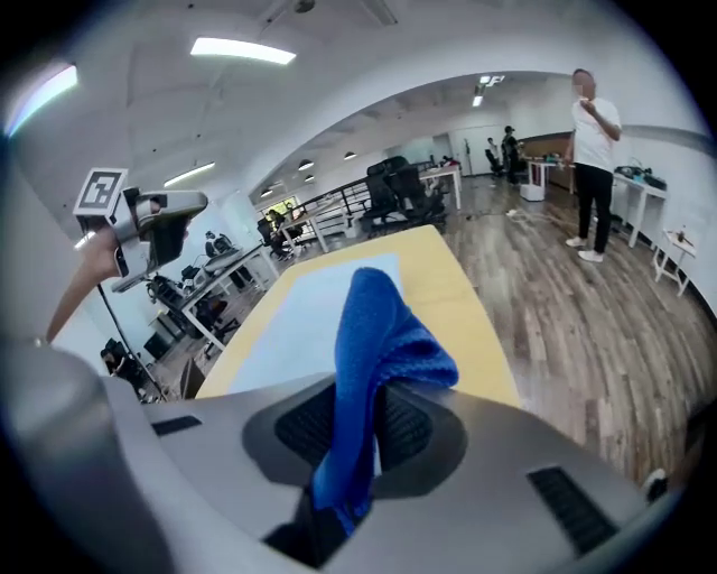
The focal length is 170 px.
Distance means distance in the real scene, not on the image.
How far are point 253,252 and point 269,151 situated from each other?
10.770ft

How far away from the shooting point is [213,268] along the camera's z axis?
1523 millimetres

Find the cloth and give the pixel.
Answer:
(375, 338)

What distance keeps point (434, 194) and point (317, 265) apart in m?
2.110

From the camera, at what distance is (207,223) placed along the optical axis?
11.786ft

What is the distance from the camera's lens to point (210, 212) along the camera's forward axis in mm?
3565

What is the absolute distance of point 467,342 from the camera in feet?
0.658

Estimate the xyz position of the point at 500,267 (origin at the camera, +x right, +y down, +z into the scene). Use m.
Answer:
(1.256, -0.200, 1.271)

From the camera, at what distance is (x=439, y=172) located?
2616mm

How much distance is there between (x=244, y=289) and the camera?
10.990 ft

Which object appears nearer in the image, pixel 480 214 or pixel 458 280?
pixel 458 280

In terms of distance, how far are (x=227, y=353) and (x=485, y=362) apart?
553 mm

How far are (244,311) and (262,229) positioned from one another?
3220 millimetres

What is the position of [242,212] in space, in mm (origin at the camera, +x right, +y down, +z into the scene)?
(-3662, -2382, 4342)

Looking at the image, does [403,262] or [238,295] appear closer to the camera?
[403,262]

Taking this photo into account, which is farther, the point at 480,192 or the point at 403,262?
the point at 480,192

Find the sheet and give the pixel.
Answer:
(297, 320)

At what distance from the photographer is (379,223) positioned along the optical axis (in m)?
3.203

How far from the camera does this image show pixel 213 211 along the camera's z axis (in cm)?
363.7
